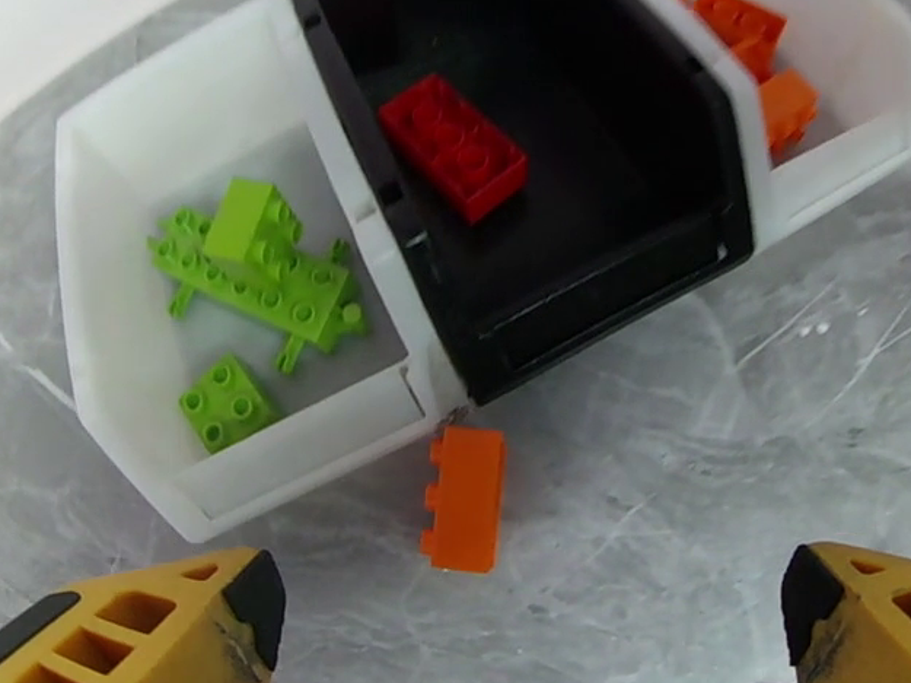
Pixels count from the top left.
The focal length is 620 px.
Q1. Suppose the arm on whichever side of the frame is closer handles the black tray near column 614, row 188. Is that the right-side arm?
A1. Yes.

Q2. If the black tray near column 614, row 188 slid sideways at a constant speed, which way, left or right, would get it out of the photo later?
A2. Left.

